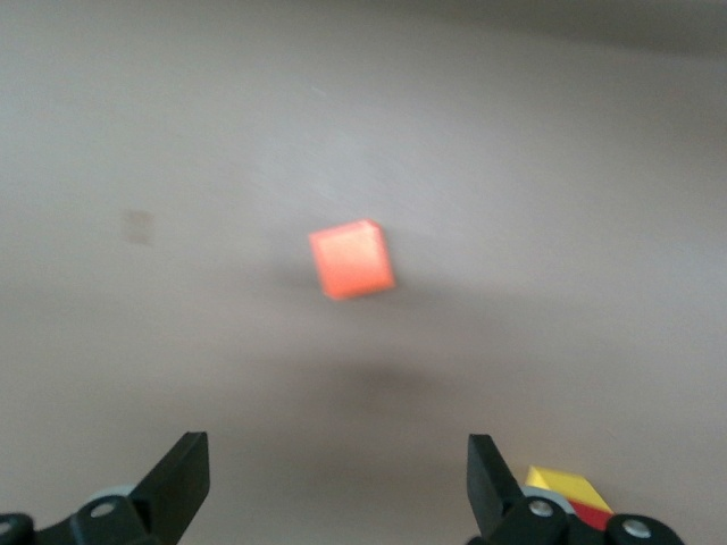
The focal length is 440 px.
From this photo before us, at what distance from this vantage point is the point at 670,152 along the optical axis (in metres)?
0.36

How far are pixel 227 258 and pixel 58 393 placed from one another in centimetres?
20.8

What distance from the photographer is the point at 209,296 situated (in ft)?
1.28

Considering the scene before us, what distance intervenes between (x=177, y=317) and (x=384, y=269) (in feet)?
0.64

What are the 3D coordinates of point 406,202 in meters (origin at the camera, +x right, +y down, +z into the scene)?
(0.033, -0.063, 0.374)

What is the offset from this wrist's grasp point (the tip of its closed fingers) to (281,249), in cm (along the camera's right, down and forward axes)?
(-6.4, -8.7, 21.9)

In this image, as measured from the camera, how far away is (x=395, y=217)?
1.235 feet

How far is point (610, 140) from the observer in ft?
1.19

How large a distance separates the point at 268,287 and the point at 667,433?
1.242 feet

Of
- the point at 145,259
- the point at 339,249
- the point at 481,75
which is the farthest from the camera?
the point at 145,259

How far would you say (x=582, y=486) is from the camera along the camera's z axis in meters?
0.38

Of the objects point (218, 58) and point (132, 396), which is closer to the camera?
point (218, 58)

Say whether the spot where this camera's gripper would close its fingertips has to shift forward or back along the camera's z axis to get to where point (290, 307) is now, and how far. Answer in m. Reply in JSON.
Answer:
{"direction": "forward", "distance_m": 0.225}

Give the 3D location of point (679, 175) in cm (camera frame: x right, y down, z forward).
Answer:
(26.2, -8.5, 36.5)

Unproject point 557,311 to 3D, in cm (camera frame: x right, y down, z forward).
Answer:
(16.5, 3.0, 38.1)

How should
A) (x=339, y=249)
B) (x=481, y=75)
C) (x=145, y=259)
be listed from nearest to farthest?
1. (x=339, y=249)
2. (x=481, y=75)
3. (x=145, y=259)

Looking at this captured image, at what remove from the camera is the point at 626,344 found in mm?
382

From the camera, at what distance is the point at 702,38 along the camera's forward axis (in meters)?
0.35

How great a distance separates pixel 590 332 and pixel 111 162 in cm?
44.1

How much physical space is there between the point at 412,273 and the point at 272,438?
7.86 inches

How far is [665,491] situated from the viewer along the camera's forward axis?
397 mm

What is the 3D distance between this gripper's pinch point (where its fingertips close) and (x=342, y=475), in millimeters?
270

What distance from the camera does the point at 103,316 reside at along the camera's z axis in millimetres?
396

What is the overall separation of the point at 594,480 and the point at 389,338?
0.755ft

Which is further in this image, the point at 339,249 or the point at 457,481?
the point at 457,481

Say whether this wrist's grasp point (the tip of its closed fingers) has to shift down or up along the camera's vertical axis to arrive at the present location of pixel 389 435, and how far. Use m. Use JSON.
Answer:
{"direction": "down", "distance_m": 0.081}
